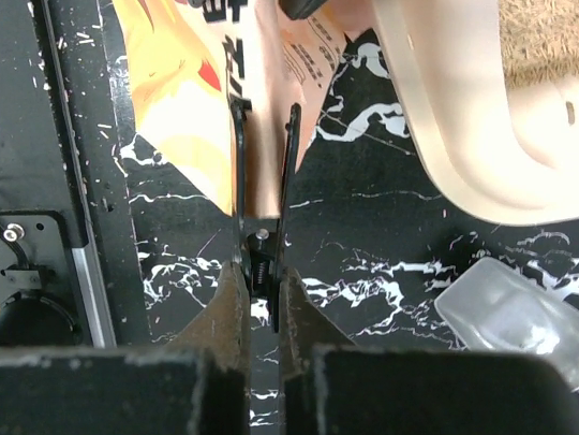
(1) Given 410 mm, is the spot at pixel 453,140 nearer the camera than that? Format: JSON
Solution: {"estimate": true}
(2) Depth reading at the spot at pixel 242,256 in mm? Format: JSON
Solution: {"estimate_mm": 132}
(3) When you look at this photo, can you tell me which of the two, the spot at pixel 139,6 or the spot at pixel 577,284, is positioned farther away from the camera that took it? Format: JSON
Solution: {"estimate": "spot at pixel 577,284"}
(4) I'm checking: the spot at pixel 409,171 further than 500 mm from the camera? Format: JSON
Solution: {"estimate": false}
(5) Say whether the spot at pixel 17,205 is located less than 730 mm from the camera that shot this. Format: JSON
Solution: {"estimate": true}
